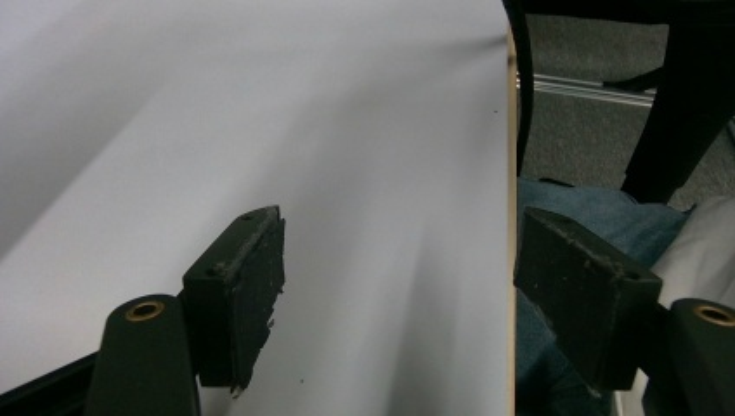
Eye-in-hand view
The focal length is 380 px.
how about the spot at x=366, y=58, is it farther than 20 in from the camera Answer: No
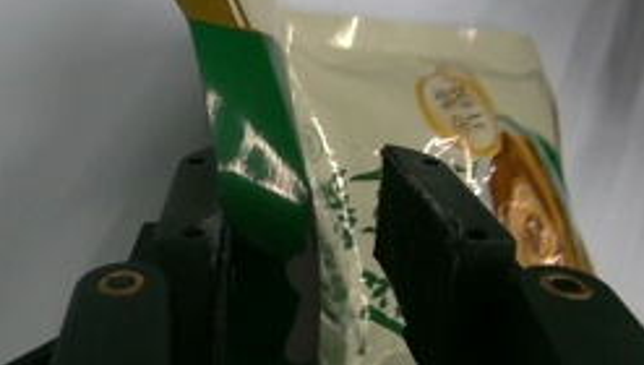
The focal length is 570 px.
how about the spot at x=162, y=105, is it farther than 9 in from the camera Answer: No
